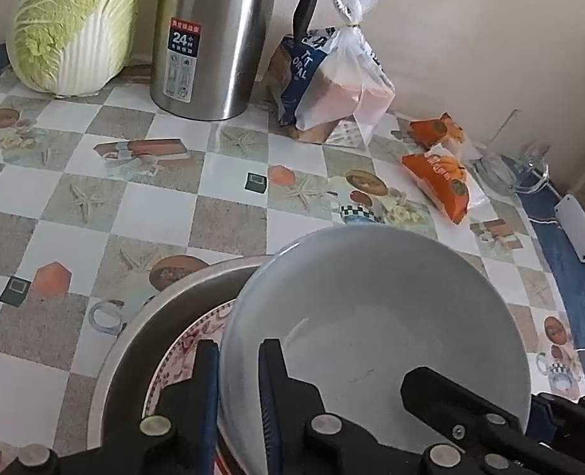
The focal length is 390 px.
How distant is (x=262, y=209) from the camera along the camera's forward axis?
0.36 metres

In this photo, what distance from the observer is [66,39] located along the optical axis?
307 mm

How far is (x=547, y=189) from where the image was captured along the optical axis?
0.61 meters

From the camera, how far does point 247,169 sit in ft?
1.28

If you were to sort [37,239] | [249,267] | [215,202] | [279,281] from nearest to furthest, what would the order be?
1. [279,281]
2. [249,267]
3. [37,239]
4. [215,202]

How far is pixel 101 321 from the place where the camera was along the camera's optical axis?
0.25 meters

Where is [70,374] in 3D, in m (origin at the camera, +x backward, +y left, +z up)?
(-0.217, 0.145, -0.092)

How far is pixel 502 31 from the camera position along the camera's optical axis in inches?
18.83

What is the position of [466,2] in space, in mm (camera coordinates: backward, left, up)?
(-451, -267, 338)

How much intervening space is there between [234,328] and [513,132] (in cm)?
57.9

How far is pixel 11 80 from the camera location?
37.9 cm

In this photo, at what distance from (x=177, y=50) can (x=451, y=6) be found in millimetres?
392

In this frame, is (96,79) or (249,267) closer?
(249,267)

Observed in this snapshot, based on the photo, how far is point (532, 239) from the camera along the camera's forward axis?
1.645 ft

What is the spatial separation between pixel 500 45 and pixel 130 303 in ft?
2.04

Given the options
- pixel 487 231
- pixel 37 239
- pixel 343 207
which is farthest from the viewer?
pixel 487 231

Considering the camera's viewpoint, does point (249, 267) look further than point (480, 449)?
Yes

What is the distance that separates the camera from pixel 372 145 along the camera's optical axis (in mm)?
497

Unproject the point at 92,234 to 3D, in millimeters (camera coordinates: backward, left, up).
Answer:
(-289, 163, 4)

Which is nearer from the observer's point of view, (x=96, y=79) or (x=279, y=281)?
(x=279, y=281)

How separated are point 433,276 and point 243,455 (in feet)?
0.34

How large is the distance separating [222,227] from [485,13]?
19.66 inches

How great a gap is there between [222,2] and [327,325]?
33.4 cm
